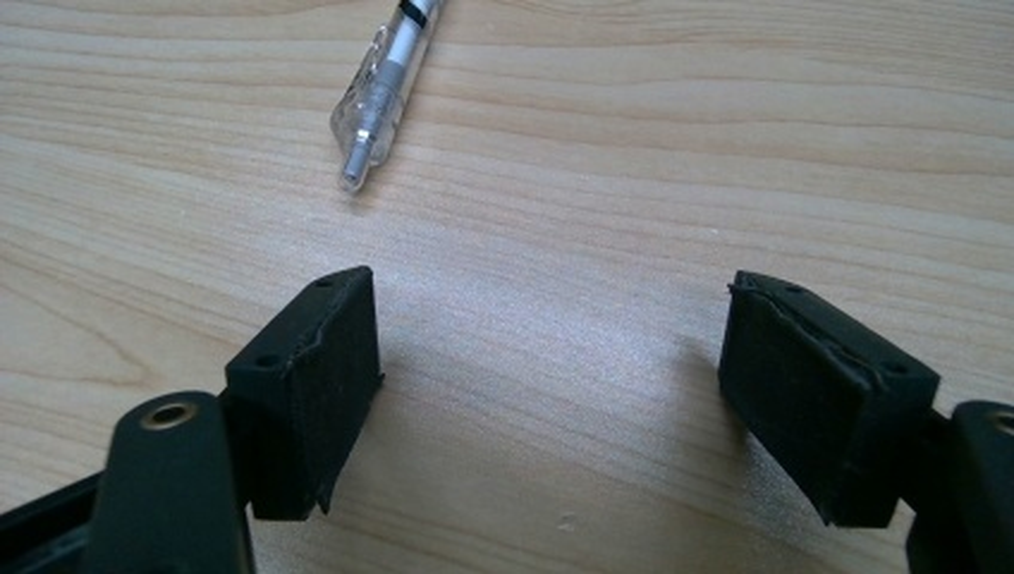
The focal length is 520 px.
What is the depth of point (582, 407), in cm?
10.2
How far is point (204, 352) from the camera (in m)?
0.107
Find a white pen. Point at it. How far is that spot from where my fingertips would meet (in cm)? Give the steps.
Where the fingertips would meet: at (547, 317), depth ≈ 11.2 cm
White pen: at (371, 106), depth ≈ 12.7 cm
Ahead = object depth - fingertip depth = 12.7 - 11.2 = 1.5 cm
Right of the fingertips ≈ -4.2 cm
Down from the fingertips ≈ -5.1 cm
Total distance = √(ahead² + right² + down²) = √(1.5² + (-4.2)² + (-5.1)²) = 6.8 cm
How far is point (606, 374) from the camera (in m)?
0.105
